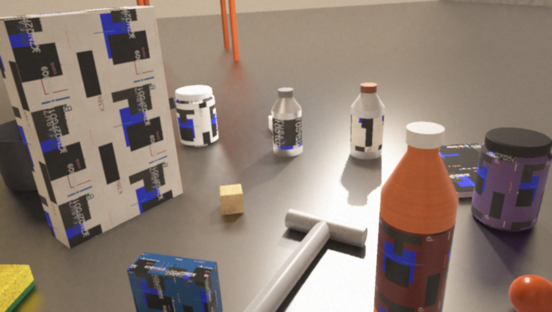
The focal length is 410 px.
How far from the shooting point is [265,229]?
57.9 cm

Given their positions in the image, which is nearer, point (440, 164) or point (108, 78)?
point (440, 164)

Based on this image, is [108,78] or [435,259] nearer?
[435,259]

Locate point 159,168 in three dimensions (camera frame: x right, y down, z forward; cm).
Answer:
(-18.3, 1.9, 64.4)

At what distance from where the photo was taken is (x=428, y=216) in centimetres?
33.6

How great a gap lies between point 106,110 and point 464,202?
537 mm

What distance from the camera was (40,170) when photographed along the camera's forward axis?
20.75 inches

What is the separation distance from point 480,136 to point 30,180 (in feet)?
2.881

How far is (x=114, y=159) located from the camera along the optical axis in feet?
1.900

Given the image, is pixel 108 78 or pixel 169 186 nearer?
pixel 108 78

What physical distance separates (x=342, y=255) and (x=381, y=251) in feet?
0.473

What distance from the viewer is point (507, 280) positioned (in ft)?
1.516

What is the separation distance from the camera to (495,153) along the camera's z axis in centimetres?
52.6

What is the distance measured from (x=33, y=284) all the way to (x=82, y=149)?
17.4cm

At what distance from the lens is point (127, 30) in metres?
0.553

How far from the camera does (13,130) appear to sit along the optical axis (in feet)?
2.638

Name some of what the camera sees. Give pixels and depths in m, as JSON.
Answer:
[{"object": "jar", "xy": [511, 178], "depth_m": 0.516}, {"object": "cube", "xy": [231, 199], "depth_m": 0.611}, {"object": "box", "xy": [174, 284], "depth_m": 0.398}, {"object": "bottle", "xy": [415, 227], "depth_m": 0.342}]

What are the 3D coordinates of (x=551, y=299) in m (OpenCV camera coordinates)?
(0.260, 0.136, 0.387)
